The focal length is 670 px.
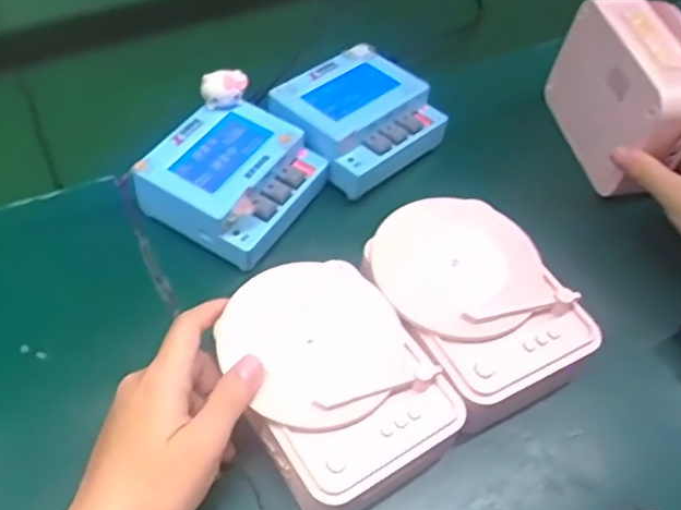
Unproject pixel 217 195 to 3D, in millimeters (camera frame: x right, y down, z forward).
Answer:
(-81, -39, 431)

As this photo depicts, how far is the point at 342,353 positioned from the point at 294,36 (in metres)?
0.444

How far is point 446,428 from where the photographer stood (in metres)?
0.353

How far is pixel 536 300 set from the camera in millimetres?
419

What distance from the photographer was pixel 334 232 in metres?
0.503

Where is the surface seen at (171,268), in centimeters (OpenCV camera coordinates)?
(-11.5, 0.9, 44.8)

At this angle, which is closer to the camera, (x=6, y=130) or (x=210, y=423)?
(x=210, y=423)

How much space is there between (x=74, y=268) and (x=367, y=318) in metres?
0.203

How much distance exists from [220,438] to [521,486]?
174mm

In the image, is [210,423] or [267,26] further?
[267,26]

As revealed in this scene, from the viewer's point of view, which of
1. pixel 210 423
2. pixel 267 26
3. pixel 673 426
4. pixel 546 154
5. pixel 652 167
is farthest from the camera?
pixel 267 26

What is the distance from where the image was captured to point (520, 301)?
0.425m

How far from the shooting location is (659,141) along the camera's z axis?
18.92 inches

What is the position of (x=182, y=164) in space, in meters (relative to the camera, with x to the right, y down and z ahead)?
(-0.108, -0.062, 0.447)

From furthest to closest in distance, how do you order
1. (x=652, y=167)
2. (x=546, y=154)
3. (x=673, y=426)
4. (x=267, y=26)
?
(x=267, y=26) → (x=546, y=154) → (x=652, y=167) → (x=673, y=426)

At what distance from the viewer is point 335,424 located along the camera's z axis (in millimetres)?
346

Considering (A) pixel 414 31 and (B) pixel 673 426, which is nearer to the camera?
(B) pixel 673 426

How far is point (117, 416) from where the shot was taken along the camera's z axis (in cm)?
32.8

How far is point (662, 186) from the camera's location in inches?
18.13

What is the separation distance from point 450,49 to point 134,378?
508 millimetres

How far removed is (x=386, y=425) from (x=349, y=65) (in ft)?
0.966

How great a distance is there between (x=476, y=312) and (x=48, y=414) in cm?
27.1

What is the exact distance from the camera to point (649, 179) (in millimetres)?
466
